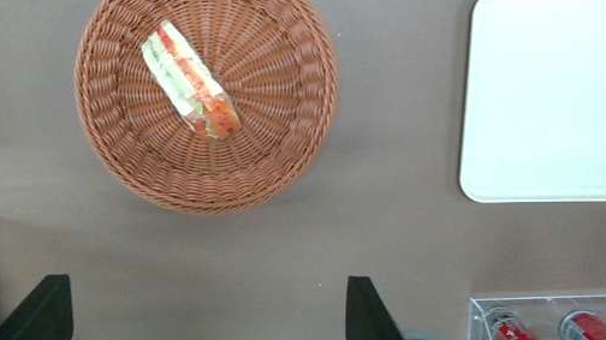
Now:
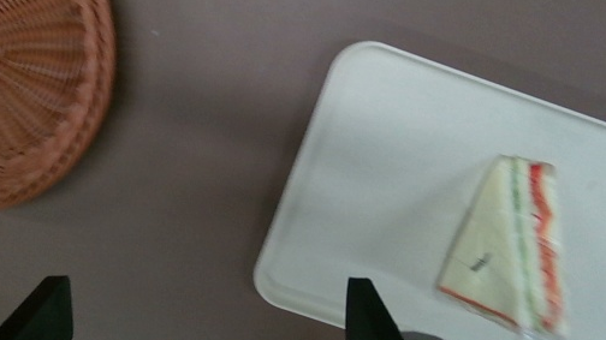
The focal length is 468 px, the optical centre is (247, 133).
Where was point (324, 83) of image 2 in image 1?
[469, 27]
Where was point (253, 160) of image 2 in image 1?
[434, 100]
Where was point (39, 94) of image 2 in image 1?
[272, 105]
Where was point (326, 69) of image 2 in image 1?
[468, 17]
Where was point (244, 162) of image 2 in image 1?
[429, 104]
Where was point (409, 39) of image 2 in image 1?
out of view
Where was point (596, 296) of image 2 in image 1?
out of view
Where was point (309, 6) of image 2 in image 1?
out of view
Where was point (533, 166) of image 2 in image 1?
out of view
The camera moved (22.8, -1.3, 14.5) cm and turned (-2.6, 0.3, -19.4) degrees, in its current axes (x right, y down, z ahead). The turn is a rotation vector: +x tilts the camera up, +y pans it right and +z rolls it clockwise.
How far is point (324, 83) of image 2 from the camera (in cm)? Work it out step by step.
In image 1: (469, 27)
Lens distortion: small
Without the rotation = (469, 27) rotated by (2.6, -0.3, 19.4) degrees = (494, 85)
Disparity in x = 494 - 324 = 170 px
Pixels from centre = 494 - 247 = 247 px
Depth = (focal length · move right - pixels from centre · move ahead) / disparity = (468 · 22.8 - 247 · 14.5) / 170 = (10670.4 - 3581.5) / 170 = 7088.9 / 170 = 41.7 cm
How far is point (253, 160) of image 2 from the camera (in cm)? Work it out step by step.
In image 1: (434, 100)
Lens distortion: small
Without the rotation = (434, 100) rotated by (2.6, -0.3, 19.4) degrees = (435, 143)
Disparity in x = 435 - 253 = 182 px
Pixels from centre = 435 - 247 = 188 px
Depth = (focal length · move right - pixels from centre · move ahead) / disparity = (468 · 22.8 - 188 · 14.5) / 182 = (10670.4 - 2726) / 182 = 7944.4 / 182 = 43.7 cm
